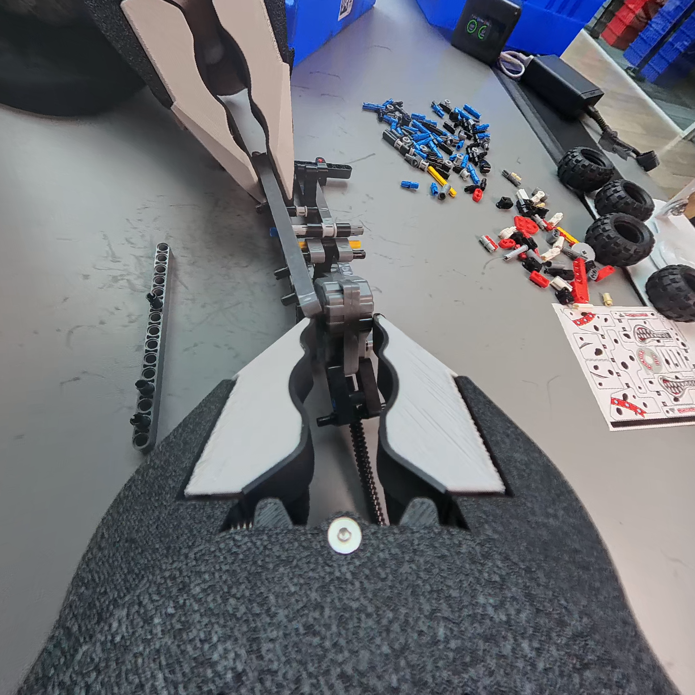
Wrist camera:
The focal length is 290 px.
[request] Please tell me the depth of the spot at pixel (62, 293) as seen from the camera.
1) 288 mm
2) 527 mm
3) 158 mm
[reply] 3
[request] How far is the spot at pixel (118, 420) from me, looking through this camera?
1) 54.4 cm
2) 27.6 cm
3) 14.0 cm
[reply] 3
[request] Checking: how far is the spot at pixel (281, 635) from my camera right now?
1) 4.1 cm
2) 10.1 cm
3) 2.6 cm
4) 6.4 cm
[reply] 1
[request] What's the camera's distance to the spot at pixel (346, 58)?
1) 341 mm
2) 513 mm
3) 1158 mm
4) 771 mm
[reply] 1
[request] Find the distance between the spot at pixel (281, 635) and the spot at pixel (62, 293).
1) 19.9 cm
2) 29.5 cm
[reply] 1
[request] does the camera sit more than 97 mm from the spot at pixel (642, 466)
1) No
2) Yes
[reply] 2
